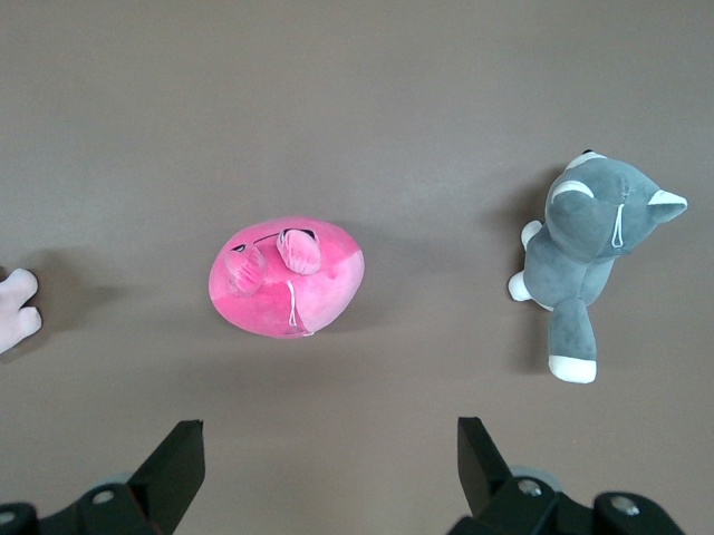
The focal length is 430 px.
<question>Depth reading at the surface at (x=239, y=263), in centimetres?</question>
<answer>42.4 centimetres</answer>
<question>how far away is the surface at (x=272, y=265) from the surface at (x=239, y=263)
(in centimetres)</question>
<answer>3.4 centimetres</answer>
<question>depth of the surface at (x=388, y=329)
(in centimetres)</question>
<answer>61.2 centimetres</answer>
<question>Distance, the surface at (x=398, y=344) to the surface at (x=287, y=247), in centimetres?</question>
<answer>26.3 centimetres</answer>
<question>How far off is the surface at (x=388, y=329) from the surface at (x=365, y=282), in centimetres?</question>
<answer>7.4 centimetres</answer>
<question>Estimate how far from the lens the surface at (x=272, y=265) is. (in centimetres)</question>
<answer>44.1 centimetres</answer>
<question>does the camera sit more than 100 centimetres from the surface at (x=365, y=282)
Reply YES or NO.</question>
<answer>NO</answer>
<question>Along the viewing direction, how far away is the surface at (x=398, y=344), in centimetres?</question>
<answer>61.3 centimetres</answer>
